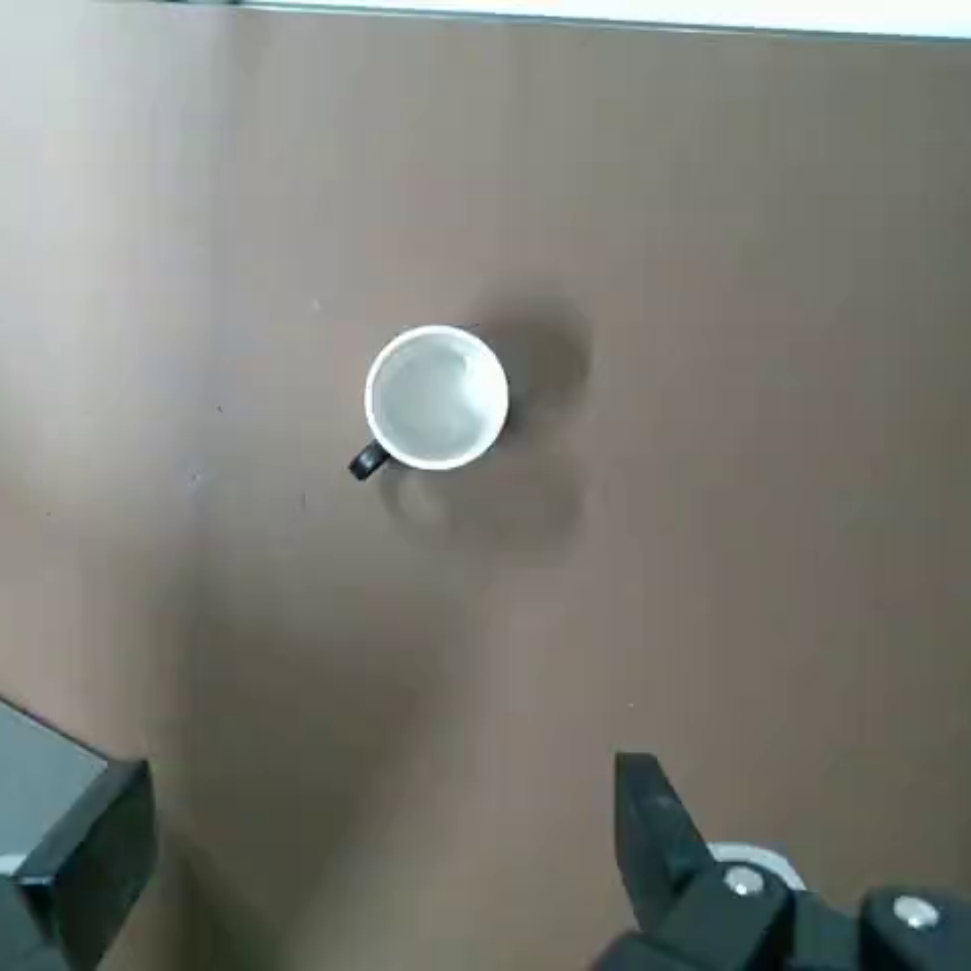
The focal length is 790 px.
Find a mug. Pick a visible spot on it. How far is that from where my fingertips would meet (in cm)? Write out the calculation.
Where the fingertips would meet: at (390, 763), depth ≈ 15.6 cm
Mug: at (437, 397), depth ≈ 59.7 cm
Forward = object depth - fingertip depth = 59.7 - 15.6 = 44.1 cm
Right of the fingertips ≈ 1.2 cm
Down from the fingertips ≈ -12.4 cm
Total distance = √(forward² + right² + down²) = √(44.1² + 1.2² + (-12.4)²) = 45.8 cm
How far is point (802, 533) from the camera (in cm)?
61.9
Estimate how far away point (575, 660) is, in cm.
62.0
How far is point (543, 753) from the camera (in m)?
0.624
